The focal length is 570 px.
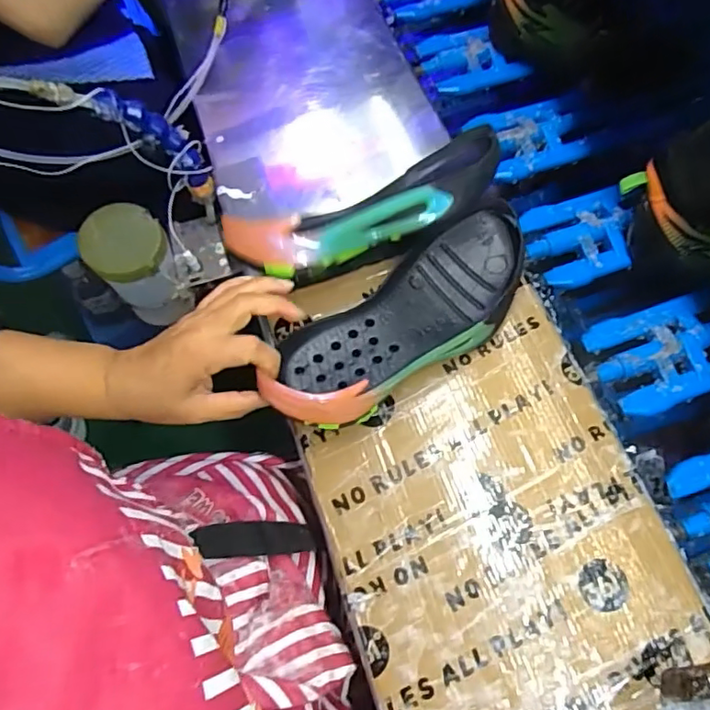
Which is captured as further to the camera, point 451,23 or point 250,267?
point 451,23

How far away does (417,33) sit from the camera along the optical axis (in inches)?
28.86

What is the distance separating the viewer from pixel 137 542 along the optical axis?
0.254 meters

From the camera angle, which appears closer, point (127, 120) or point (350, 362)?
point (350, 362)

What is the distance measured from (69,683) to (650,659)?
0.344 metres

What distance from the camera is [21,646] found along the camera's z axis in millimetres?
198

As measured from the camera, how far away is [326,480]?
0.438 metres

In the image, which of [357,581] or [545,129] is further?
[545,129]

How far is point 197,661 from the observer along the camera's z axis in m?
0.240

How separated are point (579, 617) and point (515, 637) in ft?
0.152

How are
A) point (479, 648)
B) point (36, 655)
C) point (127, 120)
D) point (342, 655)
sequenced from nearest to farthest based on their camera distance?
point (36, 655), point (479, 648), point (342, 655), point (127, 120)

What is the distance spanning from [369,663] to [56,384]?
0.278m

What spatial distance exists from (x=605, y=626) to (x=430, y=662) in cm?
12.2

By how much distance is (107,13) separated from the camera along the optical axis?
2.637 feet

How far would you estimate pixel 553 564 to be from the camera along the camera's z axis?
1.289 ft

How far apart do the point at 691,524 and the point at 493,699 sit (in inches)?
8.09

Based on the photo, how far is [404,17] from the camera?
719mm

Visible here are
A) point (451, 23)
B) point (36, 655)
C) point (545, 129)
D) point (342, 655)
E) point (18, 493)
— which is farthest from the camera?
point (451, 23)

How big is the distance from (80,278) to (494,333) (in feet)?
2.648

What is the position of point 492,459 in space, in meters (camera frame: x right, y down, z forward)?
(0.109, 0.081, 0.429)

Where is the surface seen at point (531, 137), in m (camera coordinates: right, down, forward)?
(0.197, -0.240, 0.601)

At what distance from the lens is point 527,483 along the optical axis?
1.370ft

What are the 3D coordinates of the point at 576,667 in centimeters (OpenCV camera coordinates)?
(15.0, 20.9, 36.6)
